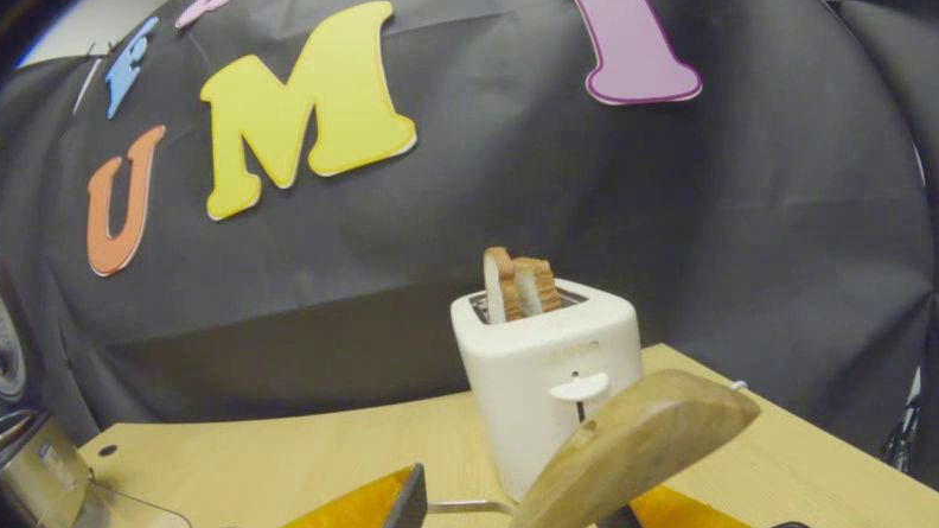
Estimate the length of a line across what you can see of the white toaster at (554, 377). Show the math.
Actual size ≈ 12.2 cm
Opposite edges: (476, 402), (641, 351)
Apparent size = √((641 − 476)² + (402 − 351)²) = 173 px
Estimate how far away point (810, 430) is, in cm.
25.8
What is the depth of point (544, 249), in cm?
45.8
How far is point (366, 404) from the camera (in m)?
0.517
